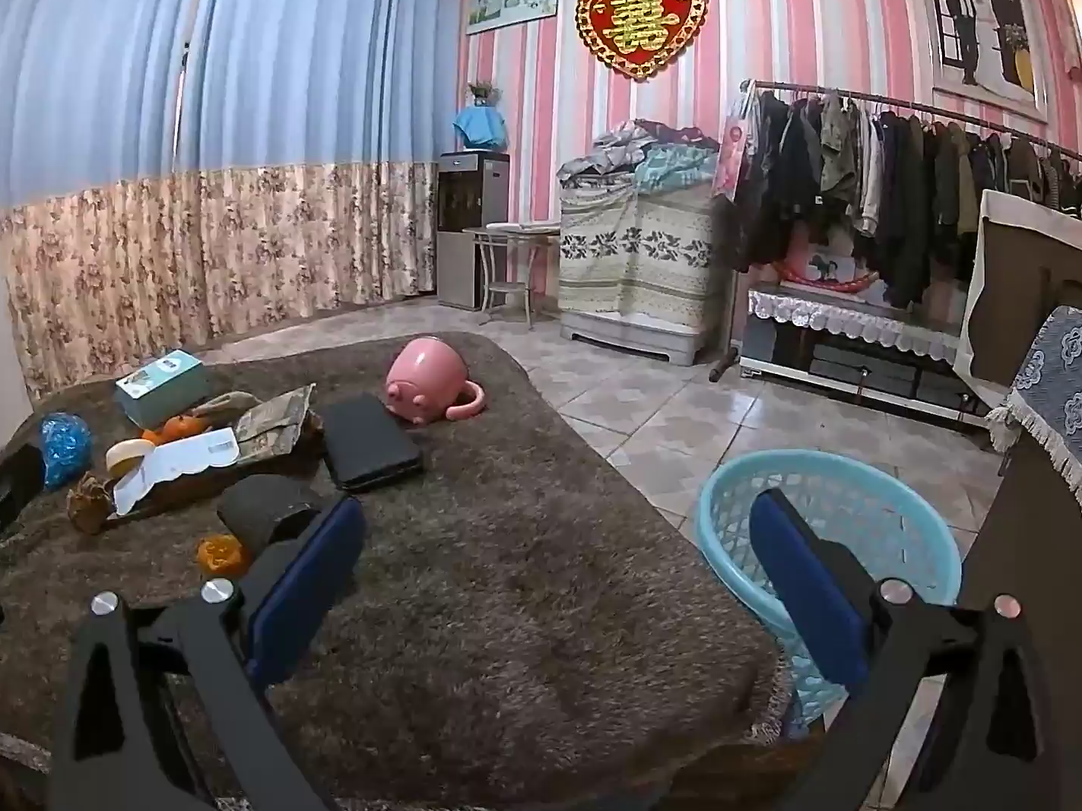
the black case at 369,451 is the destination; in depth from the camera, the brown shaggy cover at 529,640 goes farther
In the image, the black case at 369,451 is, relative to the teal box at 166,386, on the right.
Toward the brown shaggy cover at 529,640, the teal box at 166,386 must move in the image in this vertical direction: down.
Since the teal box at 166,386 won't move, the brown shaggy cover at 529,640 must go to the left in the image to meet it.
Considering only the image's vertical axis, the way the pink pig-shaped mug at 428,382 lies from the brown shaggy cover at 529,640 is up.
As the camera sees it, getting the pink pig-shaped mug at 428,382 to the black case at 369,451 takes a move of 1 inch to the left, 2 inches down and 3 inches back.
